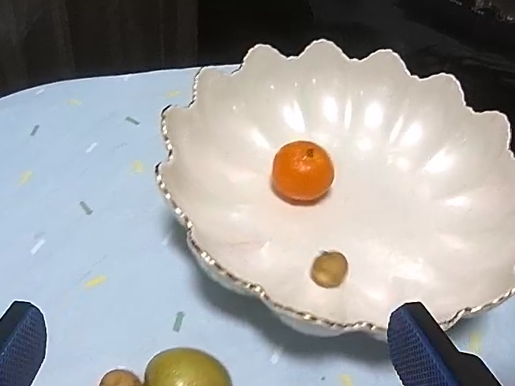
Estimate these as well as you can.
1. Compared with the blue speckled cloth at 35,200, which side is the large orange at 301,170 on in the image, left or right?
right
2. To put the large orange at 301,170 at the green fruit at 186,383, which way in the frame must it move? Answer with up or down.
down
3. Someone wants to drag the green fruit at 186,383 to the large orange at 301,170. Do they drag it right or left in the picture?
right
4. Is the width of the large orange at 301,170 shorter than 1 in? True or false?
false
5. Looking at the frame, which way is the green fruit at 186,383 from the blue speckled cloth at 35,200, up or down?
down
